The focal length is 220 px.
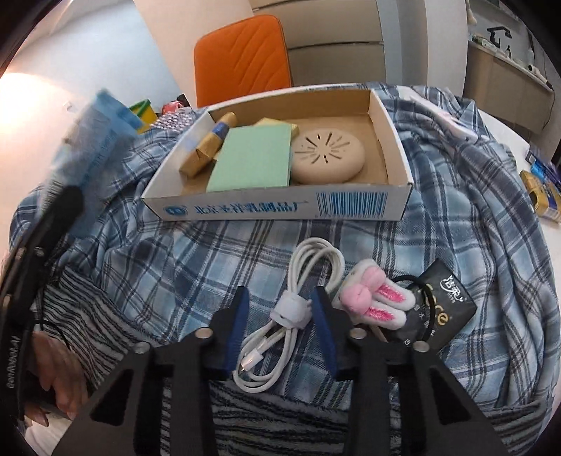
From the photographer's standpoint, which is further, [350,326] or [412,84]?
[412,84]

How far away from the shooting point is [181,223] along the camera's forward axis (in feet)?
0.678

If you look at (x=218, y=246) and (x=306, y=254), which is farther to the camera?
(x=218, y=246)

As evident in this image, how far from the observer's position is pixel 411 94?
256mm

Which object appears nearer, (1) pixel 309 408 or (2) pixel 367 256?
(1) pixel 309 408

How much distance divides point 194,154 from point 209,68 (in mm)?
544

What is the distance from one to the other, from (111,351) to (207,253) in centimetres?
12.8

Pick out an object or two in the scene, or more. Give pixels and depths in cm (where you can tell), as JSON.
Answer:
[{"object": "round beige disc", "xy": [328, 158], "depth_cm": 18.3}, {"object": "cardboard box", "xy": [393, 140], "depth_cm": 14.9}, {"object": "black packet", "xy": [445, 302], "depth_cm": 9.7}, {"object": "plaid cloth", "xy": [210, 253], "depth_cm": 18.9}, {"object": "coiled white cable", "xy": [298, 302]}, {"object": "counter", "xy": [505, 130]}]

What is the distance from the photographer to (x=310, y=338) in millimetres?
128

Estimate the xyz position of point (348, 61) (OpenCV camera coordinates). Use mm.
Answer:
(303, -777, 683)

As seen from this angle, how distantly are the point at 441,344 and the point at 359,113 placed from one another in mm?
274

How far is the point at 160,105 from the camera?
2.358 metres

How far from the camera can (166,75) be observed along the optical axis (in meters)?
2.147

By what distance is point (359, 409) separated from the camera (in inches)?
1.65

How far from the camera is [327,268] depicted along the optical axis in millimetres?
152

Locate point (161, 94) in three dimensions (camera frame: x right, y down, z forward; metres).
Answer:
(-1.724, -2.065, 2.271)

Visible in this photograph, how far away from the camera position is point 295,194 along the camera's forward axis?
14.5 centimetres

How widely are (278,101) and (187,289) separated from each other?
0.840 ft
